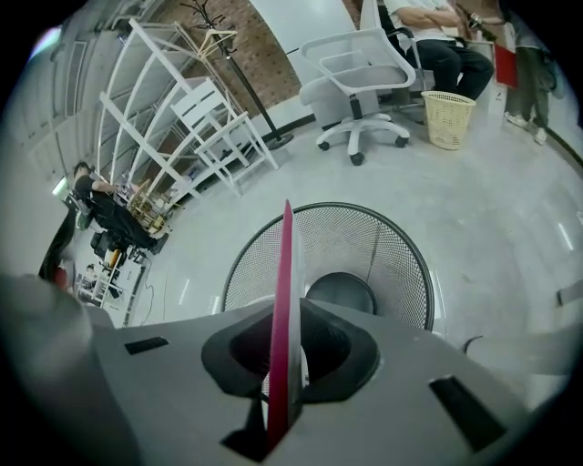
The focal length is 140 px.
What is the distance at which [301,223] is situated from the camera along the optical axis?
209mm

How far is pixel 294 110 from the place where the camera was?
4.132 ft

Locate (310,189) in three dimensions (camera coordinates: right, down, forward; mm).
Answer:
(87, -209, 644)

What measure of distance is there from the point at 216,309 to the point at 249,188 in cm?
80.0

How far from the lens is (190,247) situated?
36.37 inches

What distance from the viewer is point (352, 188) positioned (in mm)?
529

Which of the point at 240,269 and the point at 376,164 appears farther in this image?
the point at 376,164

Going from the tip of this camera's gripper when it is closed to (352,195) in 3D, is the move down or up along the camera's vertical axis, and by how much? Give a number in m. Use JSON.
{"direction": "up", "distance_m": 0.204}

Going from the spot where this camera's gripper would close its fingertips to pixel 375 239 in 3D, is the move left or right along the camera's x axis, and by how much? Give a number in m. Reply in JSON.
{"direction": "right", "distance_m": 0.114}

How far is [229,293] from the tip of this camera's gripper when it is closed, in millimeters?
112

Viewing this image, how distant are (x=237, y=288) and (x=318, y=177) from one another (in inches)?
25.35

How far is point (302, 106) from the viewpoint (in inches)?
47.59

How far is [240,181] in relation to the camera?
44.68 inches

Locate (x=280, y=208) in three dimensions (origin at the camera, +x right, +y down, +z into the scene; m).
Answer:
(-0.058, -0.118, 0.662)

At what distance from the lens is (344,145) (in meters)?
0.747

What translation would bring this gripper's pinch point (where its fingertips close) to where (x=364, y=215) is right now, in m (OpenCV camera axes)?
(0.093, -0.074, 0.045)

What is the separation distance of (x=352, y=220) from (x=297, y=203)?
47.7 centimetres

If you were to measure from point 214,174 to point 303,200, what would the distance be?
1817 mm

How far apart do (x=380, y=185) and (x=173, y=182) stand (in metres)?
3.329

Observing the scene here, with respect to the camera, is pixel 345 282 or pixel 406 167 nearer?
pixel 345 282

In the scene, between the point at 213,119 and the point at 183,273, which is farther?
the point at 213,119

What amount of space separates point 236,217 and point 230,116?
1095 millimetres

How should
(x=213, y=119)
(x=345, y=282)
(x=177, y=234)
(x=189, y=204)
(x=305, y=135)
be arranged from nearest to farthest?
(x=345, y=282), (x=213, y=119), (x=305, y=135), (x=177, y=234), (x=189, y=204)

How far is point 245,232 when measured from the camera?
688 millimetres

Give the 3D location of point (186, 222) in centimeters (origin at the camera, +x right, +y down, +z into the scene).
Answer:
(-118.4, -11.9, 132.3)

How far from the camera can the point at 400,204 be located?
0.397m

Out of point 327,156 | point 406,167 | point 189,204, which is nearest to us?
point 406,167
